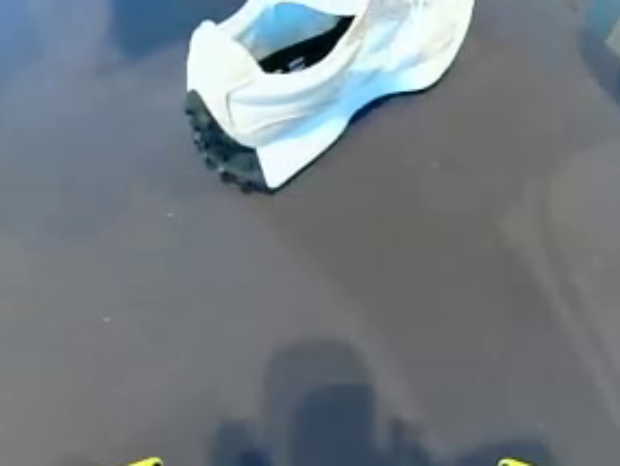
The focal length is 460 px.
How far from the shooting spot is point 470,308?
0.290 m

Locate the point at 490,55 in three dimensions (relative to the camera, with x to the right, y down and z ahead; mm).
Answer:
(162, -168, 379)

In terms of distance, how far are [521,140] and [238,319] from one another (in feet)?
0.849

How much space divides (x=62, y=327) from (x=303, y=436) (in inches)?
7.58

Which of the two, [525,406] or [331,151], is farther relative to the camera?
[331,151]

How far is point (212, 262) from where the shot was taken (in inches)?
12.31

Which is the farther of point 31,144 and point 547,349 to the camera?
point 31,144

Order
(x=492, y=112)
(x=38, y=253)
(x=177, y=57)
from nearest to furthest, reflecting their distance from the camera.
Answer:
1. (x=38, y=253)
2. (x=492, y=112)
3. (x=177, y=57)

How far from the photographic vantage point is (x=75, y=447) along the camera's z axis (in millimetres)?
265

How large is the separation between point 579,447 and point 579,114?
0.917 feet

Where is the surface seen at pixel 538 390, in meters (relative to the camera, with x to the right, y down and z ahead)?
(0.152, 0.102, 0.266)

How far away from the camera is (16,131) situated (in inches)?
14.92

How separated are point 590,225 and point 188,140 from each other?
12.70 inches

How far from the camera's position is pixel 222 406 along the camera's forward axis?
0.274 meters

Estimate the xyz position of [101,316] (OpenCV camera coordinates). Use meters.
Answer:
(-0.150, 0.056, 0.301)

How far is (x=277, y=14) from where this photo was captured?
306 mm

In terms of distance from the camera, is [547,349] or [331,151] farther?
[331,151]

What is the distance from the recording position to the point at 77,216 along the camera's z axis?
33.5cm

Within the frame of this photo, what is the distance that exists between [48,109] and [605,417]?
0.538m

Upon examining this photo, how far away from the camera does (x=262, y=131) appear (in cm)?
29.3

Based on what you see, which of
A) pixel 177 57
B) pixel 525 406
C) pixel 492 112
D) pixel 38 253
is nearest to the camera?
pixel 525 406

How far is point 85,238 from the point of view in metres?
0.326

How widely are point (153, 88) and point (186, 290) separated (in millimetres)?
193
